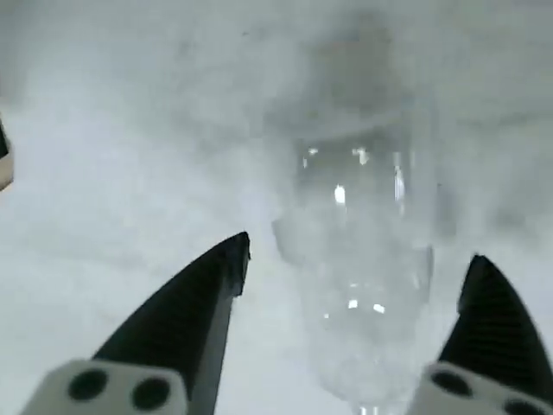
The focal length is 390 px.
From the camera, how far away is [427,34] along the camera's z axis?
0.118 meters

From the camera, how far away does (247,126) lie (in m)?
0.144

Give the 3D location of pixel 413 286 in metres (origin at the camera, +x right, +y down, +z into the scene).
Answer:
(0.049, 0.030, 0.150)

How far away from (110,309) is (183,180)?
0.282 feet

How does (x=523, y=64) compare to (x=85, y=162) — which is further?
(x=85, y=162)

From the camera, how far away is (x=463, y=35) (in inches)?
4.57

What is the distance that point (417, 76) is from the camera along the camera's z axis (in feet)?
0.404

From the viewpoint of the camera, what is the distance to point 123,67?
5.81 inches

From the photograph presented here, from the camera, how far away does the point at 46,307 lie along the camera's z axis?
0.207 meters

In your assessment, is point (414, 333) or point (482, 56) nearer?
point (482, 56)

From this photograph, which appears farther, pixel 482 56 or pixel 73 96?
pixel 73 96

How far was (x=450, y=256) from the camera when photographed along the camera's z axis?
142 mm

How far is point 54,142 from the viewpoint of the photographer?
0.168 m

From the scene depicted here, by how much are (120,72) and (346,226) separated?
0.104 meters

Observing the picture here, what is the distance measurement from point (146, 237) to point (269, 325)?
0.068 metres

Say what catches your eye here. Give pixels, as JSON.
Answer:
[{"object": "clear bottle", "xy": [359, 191]}]

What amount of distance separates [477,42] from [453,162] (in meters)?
0.037

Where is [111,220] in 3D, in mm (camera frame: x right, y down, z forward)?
(-78, 5, 176)
